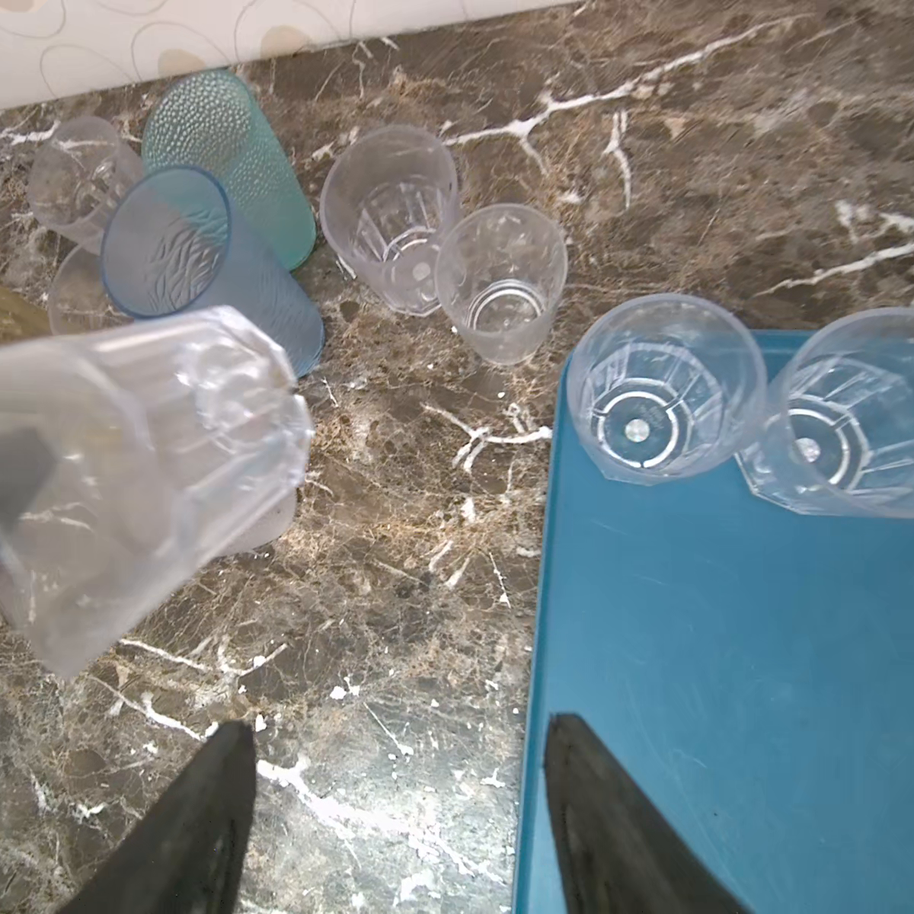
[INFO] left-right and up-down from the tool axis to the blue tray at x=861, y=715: 9.6 inches right; 5.8 inches down
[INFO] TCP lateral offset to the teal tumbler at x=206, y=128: 5.2 inches left
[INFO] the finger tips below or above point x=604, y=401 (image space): below
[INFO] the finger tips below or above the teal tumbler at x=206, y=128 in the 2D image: below
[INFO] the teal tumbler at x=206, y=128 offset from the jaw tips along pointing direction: 13.1 inches
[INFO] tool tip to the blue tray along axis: 4.9 inches
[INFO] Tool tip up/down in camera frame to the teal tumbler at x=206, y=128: up
